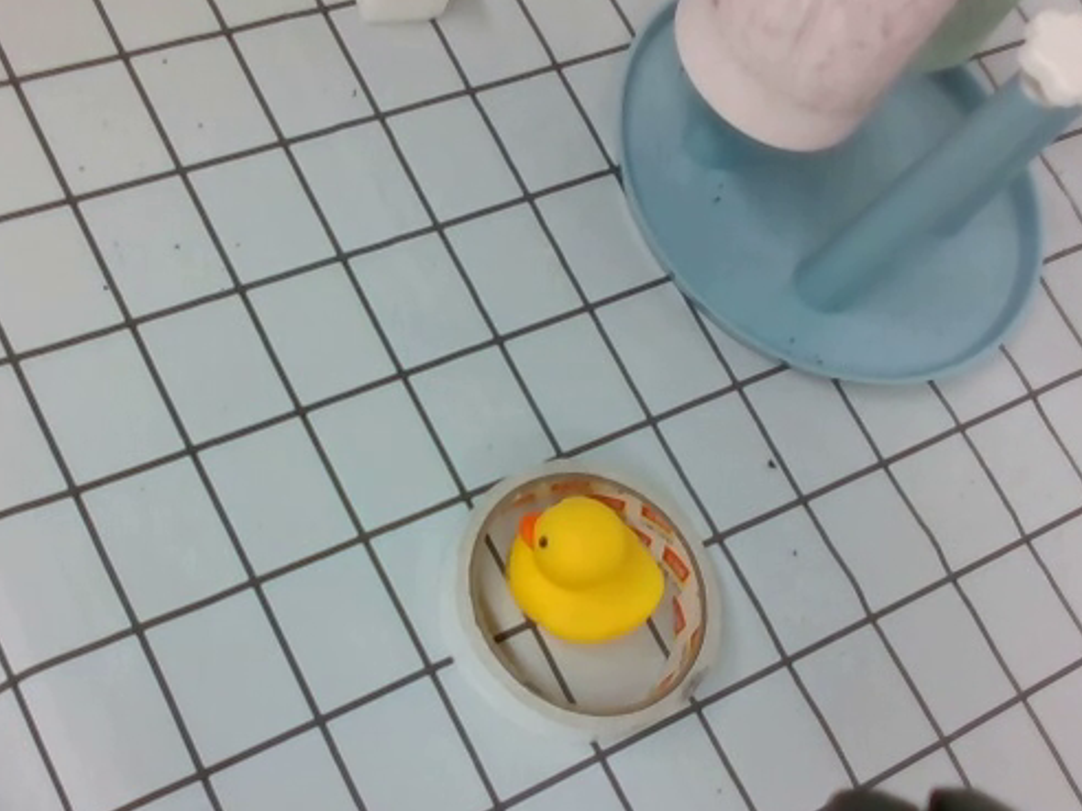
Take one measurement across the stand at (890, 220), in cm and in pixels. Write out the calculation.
Actual span ~ 17.8 cm
Opposite edges: (624, 163), (1041, 253)
Span in pixels = sqrt((1041 - 624)**2 + (253 - 163)**2) = 427 px
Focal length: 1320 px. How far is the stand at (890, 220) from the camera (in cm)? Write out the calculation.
Distance from the camera = focal length * actual span / span in pixels = 1320 * 17.8 / 427 = 55.0 cm
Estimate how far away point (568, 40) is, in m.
0.525
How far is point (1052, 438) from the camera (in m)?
0.520
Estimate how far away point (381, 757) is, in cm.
41.1
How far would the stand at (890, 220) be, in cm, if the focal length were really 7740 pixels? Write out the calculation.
Distance from the camera = focal length * actual span / span in pixels = 7740 * 17.8 / 427 = 322.7 cm
